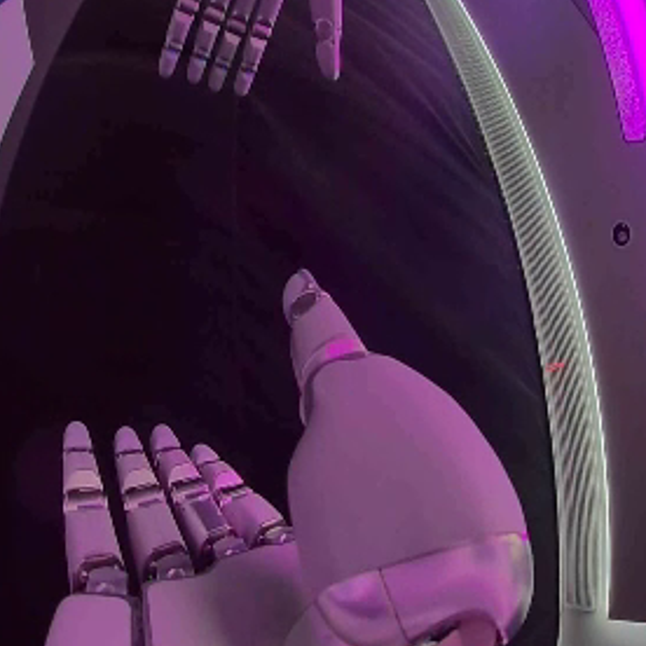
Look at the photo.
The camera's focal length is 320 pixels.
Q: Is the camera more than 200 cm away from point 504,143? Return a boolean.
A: False
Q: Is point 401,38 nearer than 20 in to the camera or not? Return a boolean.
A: False
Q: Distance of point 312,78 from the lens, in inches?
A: 33.6
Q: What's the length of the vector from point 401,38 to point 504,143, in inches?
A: 26.3
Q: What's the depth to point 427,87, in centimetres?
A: 127.3
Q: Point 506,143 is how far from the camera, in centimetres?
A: 139.4
